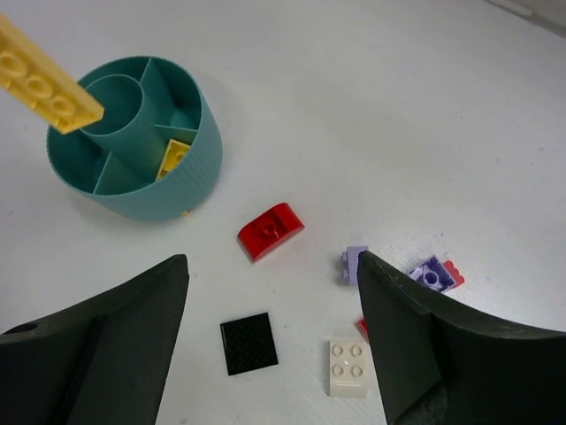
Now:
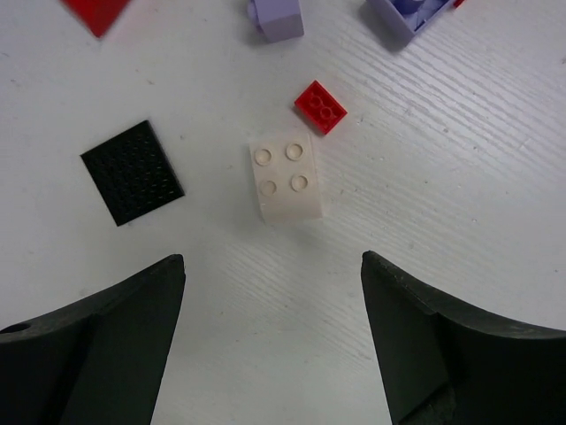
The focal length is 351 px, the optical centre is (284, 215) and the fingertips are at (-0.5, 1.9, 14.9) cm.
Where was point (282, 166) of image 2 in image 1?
[348, 358]
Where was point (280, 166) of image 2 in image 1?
[347, 358]
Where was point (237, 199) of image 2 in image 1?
[311, 374]
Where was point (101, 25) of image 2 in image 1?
[256, 256]
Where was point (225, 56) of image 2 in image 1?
[321, 287]
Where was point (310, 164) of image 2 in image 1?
[365, 361]
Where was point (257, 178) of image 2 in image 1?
[332, 363]
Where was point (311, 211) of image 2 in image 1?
[361, 391]
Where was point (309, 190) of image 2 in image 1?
[363, 377]
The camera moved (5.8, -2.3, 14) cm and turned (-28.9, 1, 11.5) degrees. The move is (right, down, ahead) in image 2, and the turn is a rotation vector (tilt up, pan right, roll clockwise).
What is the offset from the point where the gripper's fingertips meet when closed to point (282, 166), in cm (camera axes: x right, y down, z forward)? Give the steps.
Same point in image 1: (348, 358)
Lens distortion: small
Corrected for the turn = (348, 358) rotated by (28.9, -1, -11.5) degrees = (346, 161)
Shift in x = 346 - 282 = 64 px
Pixels from centre = 346 - 284 = 62 px
Depth = (focal length · move right - pixels from centre · move ahead) / shift = (351 · 5.8 - 62 · 14) / 64 = (2035.8 - 868) / 64 = 1167.8 / 64 = 18.2 cm
Right of the camera = (x - centre x) · depth / focal length = (282 - 284) · 18.2 / 351 = -0.1 cm
Down from the camera = (y - centre y) · depth / focal length = (166 - 215) · 18.2 / 351 = -2.5 cm
Offset = (right, down, depth) - fingertips = (-0.1, -2.5, 18.2) - (-0.5, 1.9, 14.9) = (0.4, -4.4, 3.3) cm
Between the fingers? no
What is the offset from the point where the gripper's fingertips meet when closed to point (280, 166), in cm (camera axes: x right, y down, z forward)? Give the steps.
Same point in image 1: (347, 358)
Lens distortion: small
Corrected for the turn = (347, 358) rotated by (28.9, -1, -11.5) degrees = (345, 161)
Shift in x = 345 - 280 = 65 px
Pixels from centre = 345 - 284 = 61 px
Depth = (focal length · move right - pixels from centre · move ahead) / shift = (351 · 5.8 - 61 · 14) / 65 = (2035.8 - 854) / 65 = 1181.8 / 65 = 18.2 cm
Right of the camera = (x - centre x) · depth / focal length = (280 - 284) · 18.2 / 351 = -0.2 cm
Down from the camera = (y - centre y) · depth / focal length = (166 - 215) · 18.2 / 351 = -2.5 cm
Offset = (right, down, depth) - fingertips = (-0.2, -2.5, 18.2) - (-0.5, 1.9, 14.9) = (0.3, -4.4, 3.3) cm
Between the fingers? no
